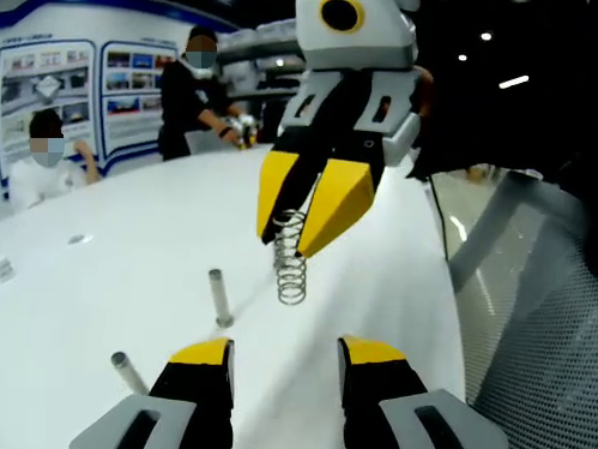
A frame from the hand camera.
[request] Report the depth value at the pin at (217, 295). Answer in inches. Roughly is fine. Answer in a sentence.
[reply] Its depth is about 8 inches.
[request] What is the distance between the camera and the spot at (179, 276) (inches)? Roughly is fine. Answer in a sentence.
[reply] It's roughly 11 inches from the lens.
[request] I'm wondering how far the spot at (297, 330) is from the spot at (188, 216). Answer in inches. Roughly is fine. Answer in a sentence.
[reply] It's about 14 inches.
[request] Give the depth of the spot at (188, 216) relative to the camera. Answer in inches. Roughly is fine. Answer in a sentence.
[reply] It's about 18 inches away.
[request] What's nearer the camera in this picture, the spot at (176, 283) or the spot at (137, 358)? Tell me briefly.
[reply] Closer: the spot at (137, 358)
[request] Need to know if the spot at (300, 355) is further from the camera than the spot at (398, 70). Write 1 for yes and 0 for no.
[reply] 1
[request] What's the depth of the spot at (297, 330) in this frame (inches)? Roughly is fine. Answer in a sentence.
[reply] It's roughly 9 inches from the lens.
